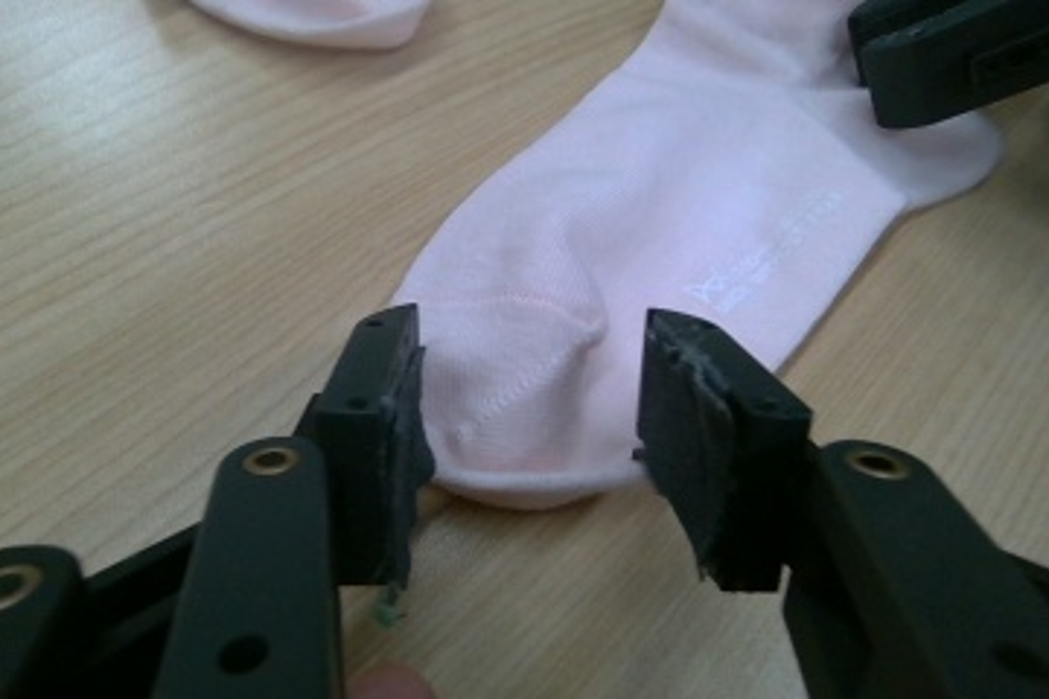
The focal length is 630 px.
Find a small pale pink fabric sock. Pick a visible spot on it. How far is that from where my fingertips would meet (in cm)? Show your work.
Where the fingertips would meet: at (523, 391), depth ≈ 11.4 cm
Small pale pink fabric sock: at (703, 199), depth ≈ 14.2 cm
Ahead = object depth - fingertip depth = 14.2 - 11.4 = 2.8 cm
Right of the fingertips ≈ 4.3 cm
Down from the fingertips ≈ -4.1 cm
Total distance = sqrt(ahead^2 + right^2 + down^2) = sqrt(2.8^2 + 4.3^2 + (-4.1)^2) = 6.6 cm
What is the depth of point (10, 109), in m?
0.135
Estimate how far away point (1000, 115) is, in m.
0.183
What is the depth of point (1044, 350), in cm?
14.0
